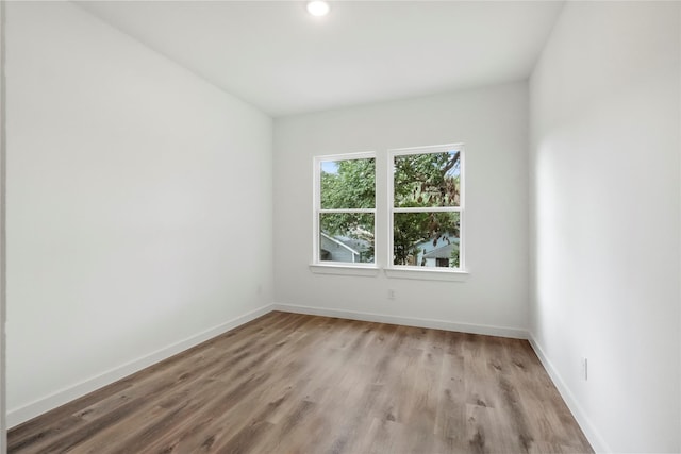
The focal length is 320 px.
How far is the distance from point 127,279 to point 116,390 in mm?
806

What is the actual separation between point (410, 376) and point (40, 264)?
105 inches

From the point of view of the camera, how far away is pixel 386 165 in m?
3.93

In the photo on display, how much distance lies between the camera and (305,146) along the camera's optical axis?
4.31 m

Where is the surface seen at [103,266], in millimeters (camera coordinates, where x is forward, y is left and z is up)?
(2375, 1757, -292)

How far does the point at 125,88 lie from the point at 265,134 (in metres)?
1.94

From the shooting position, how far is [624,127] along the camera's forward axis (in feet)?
4.68

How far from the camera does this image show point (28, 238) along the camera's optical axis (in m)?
1.96

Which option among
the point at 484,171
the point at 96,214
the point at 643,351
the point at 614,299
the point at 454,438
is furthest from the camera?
the point at 484,171

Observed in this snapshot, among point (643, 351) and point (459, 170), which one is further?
point (459, 170)

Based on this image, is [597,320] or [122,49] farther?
[122,49]

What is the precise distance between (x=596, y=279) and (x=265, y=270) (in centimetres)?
355

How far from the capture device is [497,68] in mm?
3078

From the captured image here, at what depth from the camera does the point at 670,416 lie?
3.70ft

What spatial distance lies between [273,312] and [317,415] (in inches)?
98.0

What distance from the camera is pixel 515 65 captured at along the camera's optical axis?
3.02 metres

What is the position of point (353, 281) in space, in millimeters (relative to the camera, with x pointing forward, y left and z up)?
(4090, -170, -694)

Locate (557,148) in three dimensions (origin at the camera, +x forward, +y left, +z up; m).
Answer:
(2.39, -1.62, 0.59)

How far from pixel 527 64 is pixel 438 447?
3243 millimetres

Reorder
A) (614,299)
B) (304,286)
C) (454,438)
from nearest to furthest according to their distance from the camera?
(614,299)
(454,438)
(304,286)

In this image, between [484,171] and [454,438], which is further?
[484,171]

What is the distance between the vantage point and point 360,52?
9.05 ft

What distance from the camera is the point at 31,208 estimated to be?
1.97m
